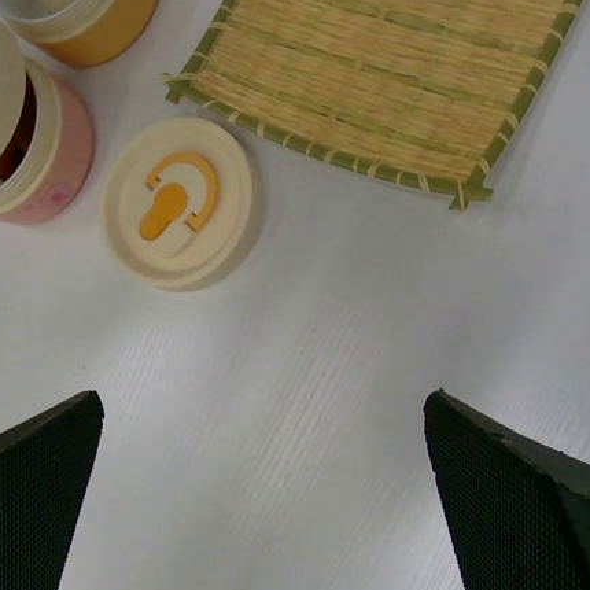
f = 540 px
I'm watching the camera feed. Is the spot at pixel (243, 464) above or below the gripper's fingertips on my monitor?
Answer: below
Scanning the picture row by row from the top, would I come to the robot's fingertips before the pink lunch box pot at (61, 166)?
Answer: no
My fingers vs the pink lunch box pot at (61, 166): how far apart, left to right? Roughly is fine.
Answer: 14cm to the left
